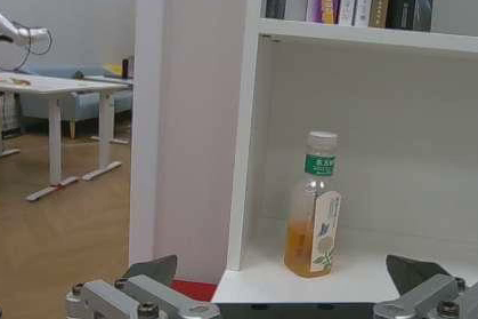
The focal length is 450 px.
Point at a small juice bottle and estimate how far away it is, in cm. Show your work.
Location: (315, 200)
Edges: (305, 277), (324, 132)
Apparent size = √((324 - 305)² + (277 - 132)²) = 146 px
True size ≈ 20.6 cm
Depth = focal length × true size / apparent size = 450 × 20.6 / 146 = 63.5 cm
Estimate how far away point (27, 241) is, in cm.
241.7
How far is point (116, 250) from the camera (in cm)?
240.0
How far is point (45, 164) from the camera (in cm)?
395.4
